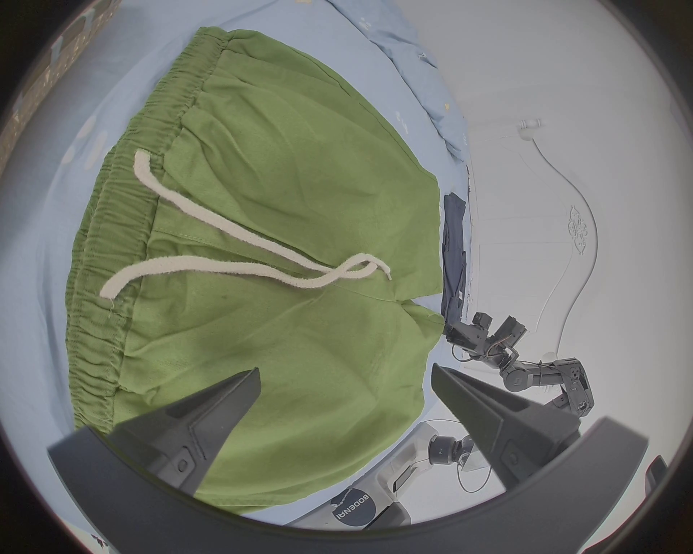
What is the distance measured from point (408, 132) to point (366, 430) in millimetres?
525

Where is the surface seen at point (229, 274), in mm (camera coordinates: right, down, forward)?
(-65, -2, 94)

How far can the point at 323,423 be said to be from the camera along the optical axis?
0.136 m

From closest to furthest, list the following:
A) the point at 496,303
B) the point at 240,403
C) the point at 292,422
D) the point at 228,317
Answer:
the point at 240,403 → the point at 228,317 → the point at 292,422 → the point at 496,303

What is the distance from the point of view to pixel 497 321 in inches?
27.56

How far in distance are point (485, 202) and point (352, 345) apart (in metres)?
1.072

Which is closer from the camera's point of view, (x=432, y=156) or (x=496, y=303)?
(x=432, y=156)

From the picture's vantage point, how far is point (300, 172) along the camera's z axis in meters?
0.114

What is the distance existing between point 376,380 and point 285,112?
25.6 centimetres

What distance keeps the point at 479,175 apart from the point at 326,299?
1.185 meters

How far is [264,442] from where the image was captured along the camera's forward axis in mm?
97

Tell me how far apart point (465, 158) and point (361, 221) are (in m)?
0.765

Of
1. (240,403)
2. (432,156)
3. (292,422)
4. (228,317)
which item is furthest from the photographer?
(432,156)

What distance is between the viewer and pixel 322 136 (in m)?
0.121

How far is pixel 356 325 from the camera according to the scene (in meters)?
0.174

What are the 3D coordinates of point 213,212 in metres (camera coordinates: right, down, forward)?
(-0.071, -0.035, 0.084)

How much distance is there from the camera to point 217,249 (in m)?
0.091

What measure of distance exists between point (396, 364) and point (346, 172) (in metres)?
0.225

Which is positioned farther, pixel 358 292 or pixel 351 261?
pixel 358 292

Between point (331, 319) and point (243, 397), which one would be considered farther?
point (331, 319)

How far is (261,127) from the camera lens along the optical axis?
0.283ft

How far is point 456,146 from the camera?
21.59 inches

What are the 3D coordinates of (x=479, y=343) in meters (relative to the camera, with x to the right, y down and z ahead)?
(0.296, 0.145, 0.350)
